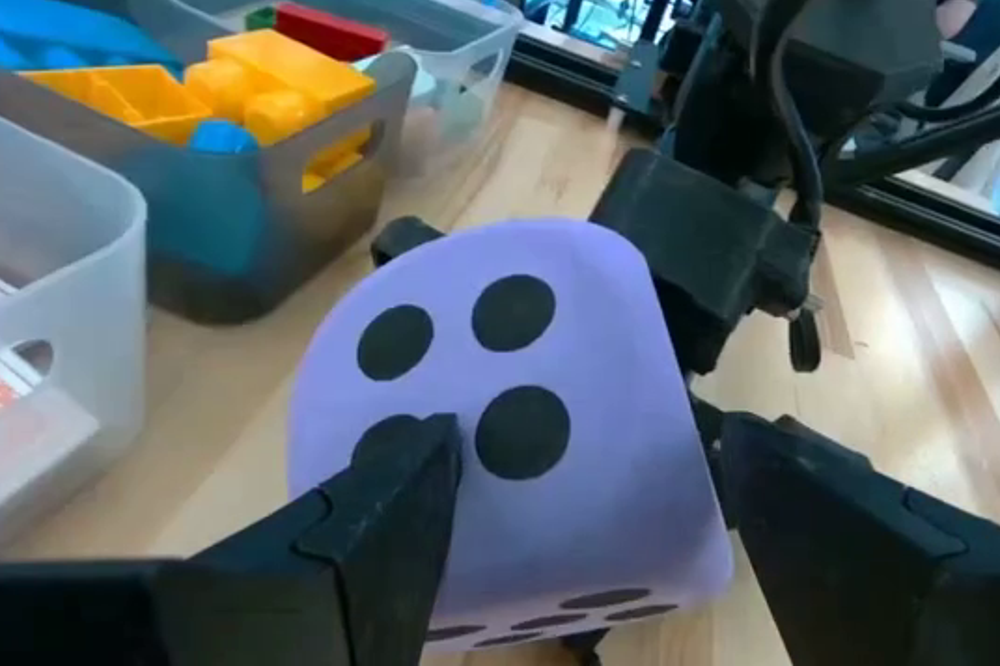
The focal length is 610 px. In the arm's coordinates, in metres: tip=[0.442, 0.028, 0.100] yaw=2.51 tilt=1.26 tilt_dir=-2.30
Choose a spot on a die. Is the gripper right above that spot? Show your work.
Die: at (500, 329)
Going straight down, the gripper lands at: (601, 441)
Gap right in the picture: about -0.021 m
Gap up in the picture: about 0.017 m
Picture right, in the arm's axes = (cos(yaw), sin(yaw)) = (cos(2.51), sin(2.51)) = (-0.807, 0.590)
Picture up, in the arm's axes = (-sin(yaw), cos(yaw)) = (-0.590, -0.807)
Move = gap right * picture right + gap up * picture up = -0.021 * (-0.807, 0.590) + 0.017 * (-0.590, -0.807) = (0.007, -0.026) m
Target = tip + move = (0.442, 0.028) + (0.007, -0.026) = (0.449, 0.002) m
Length of the move = sqrt(0.007^2 + (-0.026)^2) = 0.027 m
Lined up (within 0.02 m)? 0.027 >= 0.02, so no
